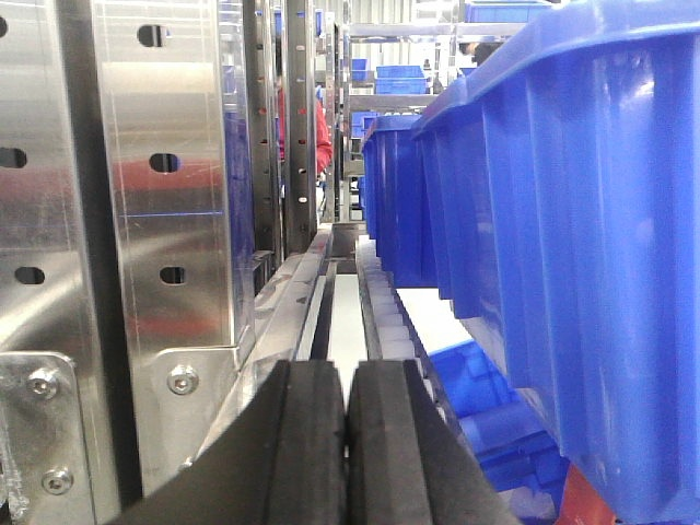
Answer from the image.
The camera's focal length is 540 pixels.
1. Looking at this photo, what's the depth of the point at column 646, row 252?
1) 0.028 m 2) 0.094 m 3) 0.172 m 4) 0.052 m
3)
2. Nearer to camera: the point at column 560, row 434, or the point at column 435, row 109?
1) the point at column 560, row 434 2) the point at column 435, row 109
1)
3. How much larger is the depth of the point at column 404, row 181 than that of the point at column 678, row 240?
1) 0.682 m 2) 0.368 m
2)
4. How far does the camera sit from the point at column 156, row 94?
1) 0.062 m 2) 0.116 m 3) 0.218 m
3)
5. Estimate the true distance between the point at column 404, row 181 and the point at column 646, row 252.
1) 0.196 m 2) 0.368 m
2)
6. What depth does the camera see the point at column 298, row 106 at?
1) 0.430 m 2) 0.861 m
2)
